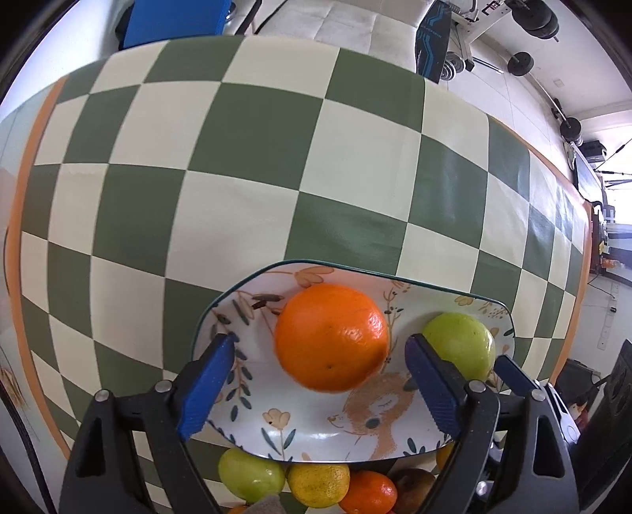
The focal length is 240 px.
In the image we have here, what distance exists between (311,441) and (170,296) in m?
0.154

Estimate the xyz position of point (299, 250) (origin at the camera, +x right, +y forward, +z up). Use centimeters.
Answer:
(-1.2, 15.4, 1.1)

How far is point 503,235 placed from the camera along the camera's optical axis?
0.180 metres

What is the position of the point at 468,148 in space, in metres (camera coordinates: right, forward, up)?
(0.132, 0.163, 0.105)

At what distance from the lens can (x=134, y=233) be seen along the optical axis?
13.4cm

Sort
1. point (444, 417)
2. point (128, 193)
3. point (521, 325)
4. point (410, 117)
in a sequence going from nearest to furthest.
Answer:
point (444, 417) < point (128, 193) < point (410, 117) < point (521, 325)

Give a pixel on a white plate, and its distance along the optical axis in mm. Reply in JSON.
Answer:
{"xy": [316, 434], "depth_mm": 162}

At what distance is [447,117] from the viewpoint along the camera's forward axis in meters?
0.157

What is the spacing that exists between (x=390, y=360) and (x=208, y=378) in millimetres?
130

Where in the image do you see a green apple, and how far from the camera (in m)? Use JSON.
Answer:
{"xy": [462, 343], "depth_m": 0.121}

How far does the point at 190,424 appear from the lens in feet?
0.208

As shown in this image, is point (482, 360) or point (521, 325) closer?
point (482, 360)

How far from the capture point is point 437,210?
165 mm

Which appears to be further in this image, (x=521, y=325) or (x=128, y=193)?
(x=521, y=325)

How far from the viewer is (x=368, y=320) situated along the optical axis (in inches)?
4.32

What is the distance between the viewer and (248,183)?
0.144m

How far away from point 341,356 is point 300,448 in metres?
0.114

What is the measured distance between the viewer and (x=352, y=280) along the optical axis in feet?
0.445

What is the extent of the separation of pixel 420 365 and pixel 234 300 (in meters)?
0.101
